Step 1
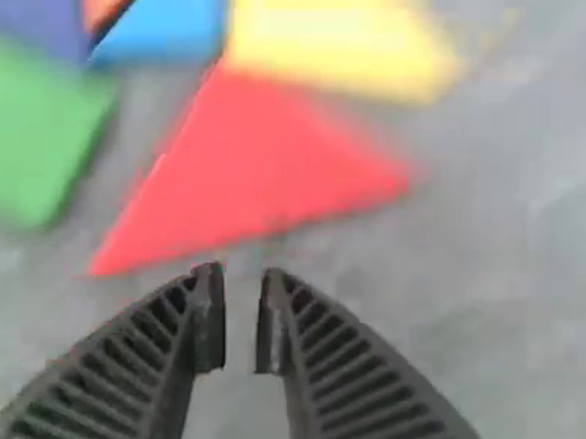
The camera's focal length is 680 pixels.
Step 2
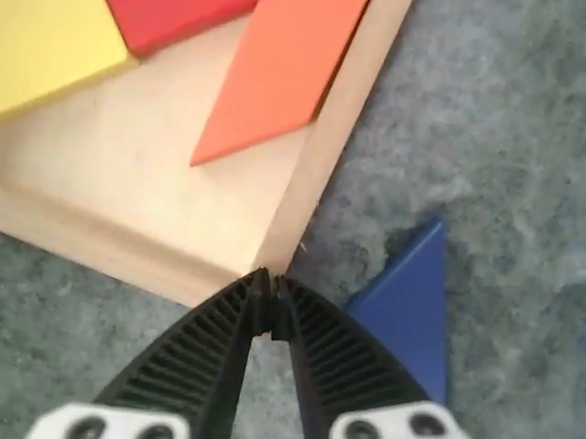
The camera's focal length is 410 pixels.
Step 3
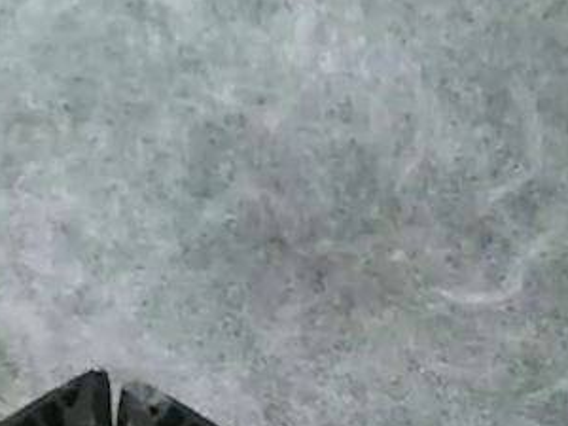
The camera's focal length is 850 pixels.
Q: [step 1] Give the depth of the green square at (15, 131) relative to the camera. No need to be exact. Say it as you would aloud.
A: one hundred fifty-seven millimetres
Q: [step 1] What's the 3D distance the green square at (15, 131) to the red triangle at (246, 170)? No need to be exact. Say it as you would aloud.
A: fifty-seven millimetres
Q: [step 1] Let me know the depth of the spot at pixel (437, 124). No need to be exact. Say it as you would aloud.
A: two hundred seven millimetres
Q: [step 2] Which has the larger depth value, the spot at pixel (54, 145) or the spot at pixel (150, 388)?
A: the spot at pixel (54, 145)
